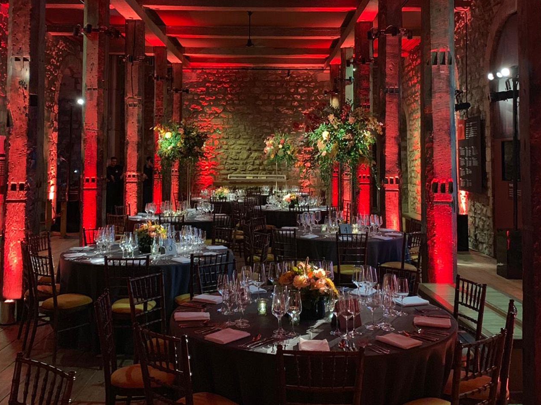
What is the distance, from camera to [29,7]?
5.05 meters

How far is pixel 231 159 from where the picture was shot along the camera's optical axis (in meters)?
15.1

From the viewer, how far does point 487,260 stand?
8449 millimetres

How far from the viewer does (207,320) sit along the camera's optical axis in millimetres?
2850

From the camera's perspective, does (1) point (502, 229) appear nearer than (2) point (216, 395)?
No

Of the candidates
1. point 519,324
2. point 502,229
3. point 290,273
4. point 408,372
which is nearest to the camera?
point 408,372

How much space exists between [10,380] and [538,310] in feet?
12.3

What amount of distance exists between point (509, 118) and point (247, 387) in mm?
7258

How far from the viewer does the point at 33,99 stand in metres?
5.12

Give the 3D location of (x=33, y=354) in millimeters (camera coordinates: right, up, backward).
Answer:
(-2128, -1363, -4271)

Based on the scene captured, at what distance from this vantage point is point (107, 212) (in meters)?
12.5

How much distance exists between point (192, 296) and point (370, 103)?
24.3 feet

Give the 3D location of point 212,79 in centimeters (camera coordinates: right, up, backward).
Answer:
(-183, 391, -1511)

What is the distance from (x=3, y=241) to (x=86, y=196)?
2.30m

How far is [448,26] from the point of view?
5225 mm

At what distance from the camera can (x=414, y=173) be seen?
1334 centimetres

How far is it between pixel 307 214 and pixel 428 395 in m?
4.47

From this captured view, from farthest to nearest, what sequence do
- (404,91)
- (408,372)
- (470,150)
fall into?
(404,91)
(470,150)
(408,372)

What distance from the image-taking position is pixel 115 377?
8.98ft

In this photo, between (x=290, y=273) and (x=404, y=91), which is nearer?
(x=290, y=273)

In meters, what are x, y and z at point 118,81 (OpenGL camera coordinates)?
(-4.90, 3.91, -15.39)

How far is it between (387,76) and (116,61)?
397 inches

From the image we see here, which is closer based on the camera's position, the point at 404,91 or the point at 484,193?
the point at 484,193
